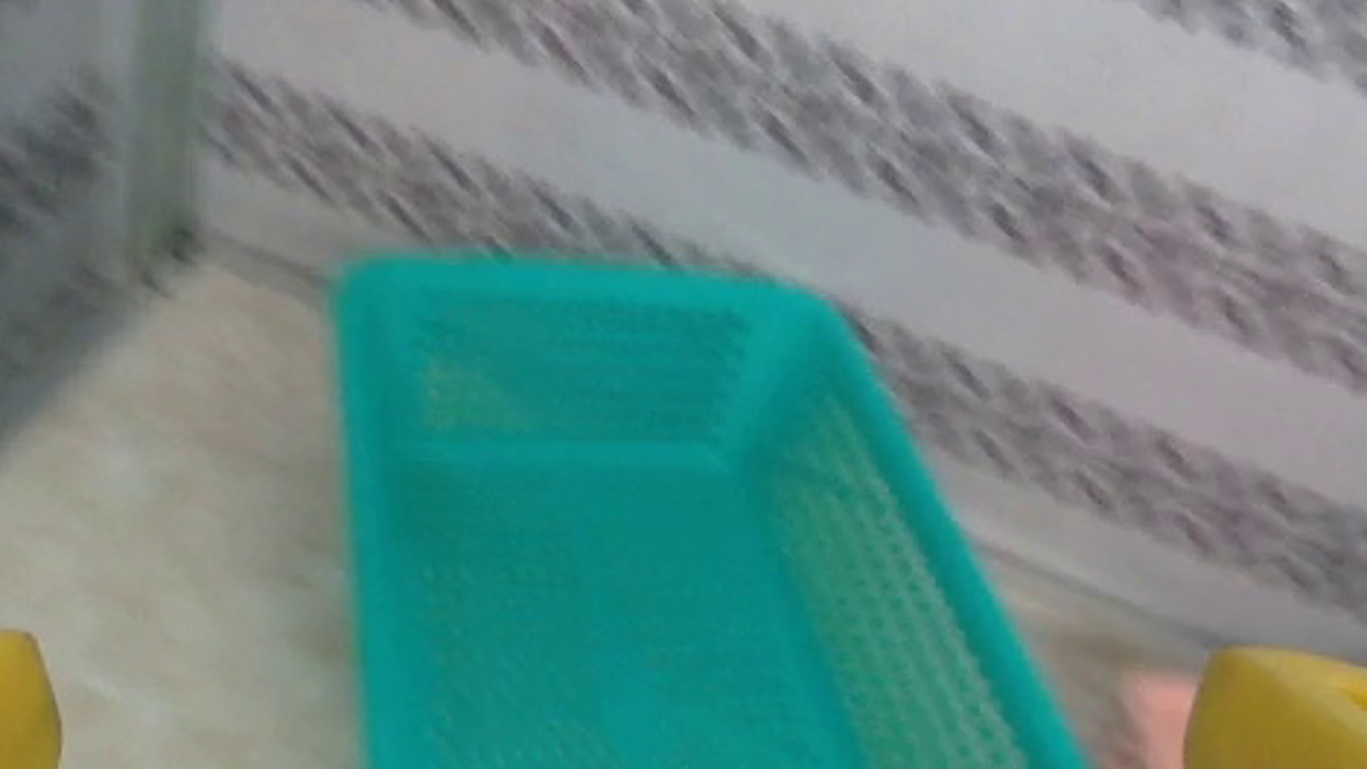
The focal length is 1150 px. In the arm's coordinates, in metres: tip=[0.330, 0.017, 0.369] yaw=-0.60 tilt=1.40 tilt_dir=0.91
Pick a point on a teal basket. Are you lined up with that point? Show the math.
Teal basket: at (712, 709)
Spot straight below the gripper: below the image
Offset right in the image: about 0.150 m
Offset up in the image: about 0.242 m
Image right, in the arm's axes = (cos(yaw), sin(yaw)) = (cos(-0.60), sin(-0.60)) = (0.825, -0.565)
Image up, in the arm's axes = (-sin(yaw), cos(yaw)) = (0.565, 0.825)
Move = offset right * image right + offset up * image up = 0.150 * (0.825, -0.565) + 0.242 * (0.565, 0.825) = (0.260, 0.115) m
New position = tip + move = (0.330, 0.017) + (0.260, 0.115) = (0.590, 0.132) m
Distance to move = sqrt(0.260^2 + 0.115^2) = 0.284 m
Lined up (within 0.02 m)? 0.284 >= 0.02, so no
